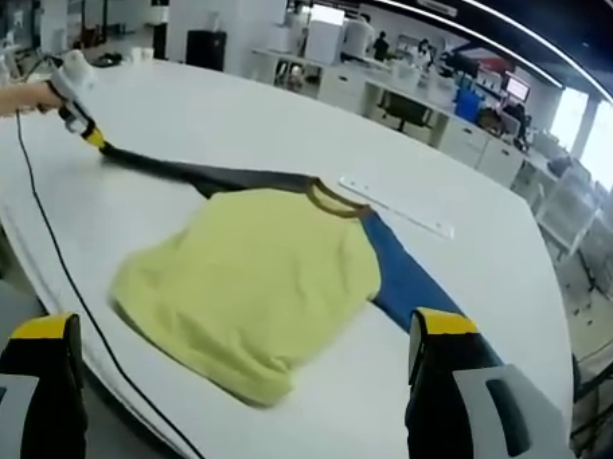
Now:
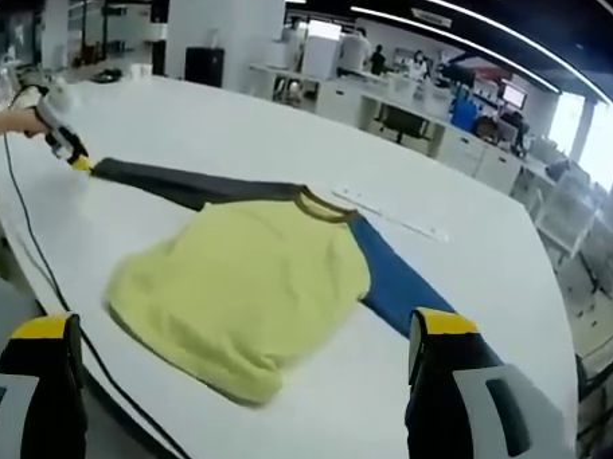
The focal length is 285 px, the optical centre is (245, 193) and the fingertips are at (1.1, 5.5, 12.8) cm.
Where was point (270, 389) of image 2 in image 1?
[279, 391]
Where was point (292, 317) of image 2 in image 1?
[300, 316]
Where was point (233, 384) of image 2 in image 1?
[242, 385]
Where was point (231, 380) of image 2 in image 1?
[241, 381]
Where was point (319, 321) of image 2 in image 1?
[327, 320]
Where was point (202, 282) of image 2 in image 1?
[211, 278]
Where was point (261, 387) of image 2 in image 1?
[269, 388]
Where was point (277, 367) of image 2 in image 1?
[287, 368]
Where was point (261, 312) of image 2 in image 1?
[269, 310]
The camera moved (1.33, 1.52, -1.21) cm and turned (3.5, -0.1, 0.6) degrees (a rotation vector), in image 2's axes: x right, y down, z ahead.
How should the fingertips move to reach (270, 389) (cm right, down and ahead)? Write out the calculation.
Match in image 1: (279, 391)
Lens distortion: large, but it has little effect on this depth
Without the rotation = (279, 391) rotated by (-3.5, 0.1, -0.6) degrees = (283, 418)
Shift in y = 418 − 389 = 29 px
Pixels from centre = 418 − 193 = 225 px
Depth = (focal length × move down − pixels from centre × move ahead) ÷ shift = (285 × 1.52 − 225 × (-1.21)) ÷ 29 = (433.2 − (-272.25)) ÷ 29 = 705.45 ÷ 29 = 24.3 cm
Right of the camera ≈ 2.6 cm
Down from the camera ≈ 20.4 cm
Offset = (right, down, depth) − fingertips = (2.6, 20.4, 24.3) − (1.1, 5.5, 12.8) = (1.5, 14.9, 11.5) cm
Between the fingers? no
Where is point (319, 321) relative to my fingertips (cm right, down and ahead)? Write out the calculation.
Match in image 1: (327, 320)
Lens distortion: large, but it has little effect on this depth
Without the rotation = (327, 320) rotated by (-3.5, 0.1, -0.6) degrees = (331, 341)
Shift in y = 341 − 321 = 20 px
Pixels from centre = 341 − 193 = 148 px
Depth = (focal length × move down − pixels from centre × move ahead) ÷ shift = (285 × 1.52 − 148 × (-1.21)) ÷ 20 = (433.2 − (-179.08)) ÷ 20 = 612.28 ÷ 20 = 30.6 cm
Right of the camera ≈ 8.8 cm
Down from the camera ≈ 15.3 cm
Offset = (right, down, depth) − fingertips = (8.8, 15.3, 30.6) − (1.1, 5.5, 12.8) = (7.7, 9.8, 17.8) cm
Between the fingers? no
